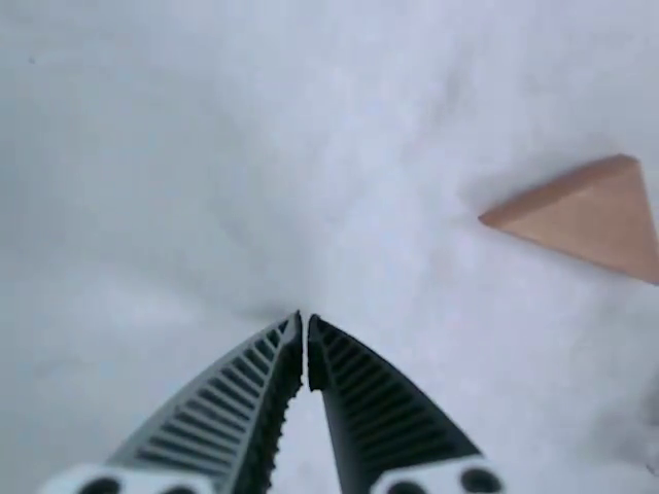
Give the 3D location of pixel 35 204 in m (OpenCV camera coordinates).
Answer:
(-0.072, -0.011, 0.114)

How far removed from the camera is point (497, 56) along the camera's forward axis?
99mm

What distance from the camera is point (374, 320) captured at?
12.6 centimetres

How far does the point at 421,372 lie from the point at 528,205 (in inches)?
2.17

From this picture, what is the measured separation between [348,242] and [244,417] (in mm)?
48

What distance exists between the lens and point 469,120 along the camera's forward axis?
0.105 metres

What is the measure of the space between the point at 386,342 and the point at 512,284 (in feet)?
0.120

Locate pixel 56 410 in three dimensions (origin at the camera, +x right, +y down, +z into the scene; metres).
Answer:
(-0.082, 0.049, 0.140)

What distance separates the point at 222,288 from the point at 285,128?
45 millimetres

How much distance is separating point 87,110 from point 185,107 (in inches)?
0.89

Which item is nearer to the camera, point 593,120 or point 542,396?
point 593,120

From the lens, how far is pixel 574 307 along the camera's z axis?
0.124m

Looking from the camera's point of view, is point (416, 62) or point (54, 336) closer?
point (416, 62)

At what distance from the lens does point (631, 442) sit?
0.466 ft

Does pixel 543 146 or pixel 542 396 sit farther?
pixel 542 396

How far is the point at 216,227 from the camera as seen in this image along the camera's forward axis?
0.116m

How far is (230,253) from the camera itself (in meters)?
0.119

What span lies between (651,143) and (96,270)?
5.43 inches

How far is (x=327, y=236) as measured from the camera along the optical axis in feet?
0.381

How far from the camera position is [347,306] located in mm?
124

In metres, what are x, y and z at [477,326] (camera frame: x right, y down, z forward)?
(0.040, 0.021, 0.126)
